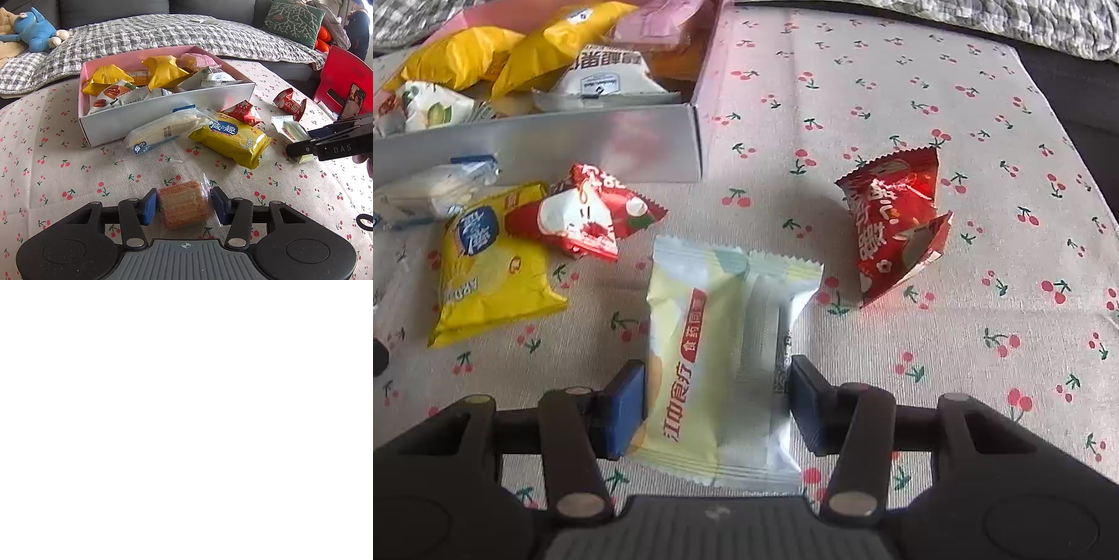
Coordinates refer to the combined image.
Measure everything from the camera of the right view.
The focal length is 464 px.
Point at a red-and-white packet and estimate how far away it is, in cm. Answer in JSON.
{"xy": [587, 214], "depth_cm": 18.1}
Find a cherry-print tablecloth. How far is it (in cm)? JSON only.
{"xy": [907, 103], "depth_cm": 26.0}
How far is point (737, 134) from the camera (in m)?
0.251
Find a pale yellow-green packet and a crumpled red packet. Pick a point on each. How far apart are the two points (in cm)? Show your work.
Pale yellow-green packet: pixel (721, 356), depth ≈ 13.6 cm
Crumpled red packet: pixel (896, 223), depth ≈ 17.1 cm
Gap across the image ≈ 8.2 cm
Depth gap = 17.1 - 13.6 = 3.5 cm
Straight-line distance = sqrt(gap across the image^2 + depth gap^2) = sqrt(8.2^2 + 3.5^2) = 8.9 cm
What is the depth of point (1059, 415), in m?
0.142
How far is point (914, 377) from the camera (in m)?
0.161
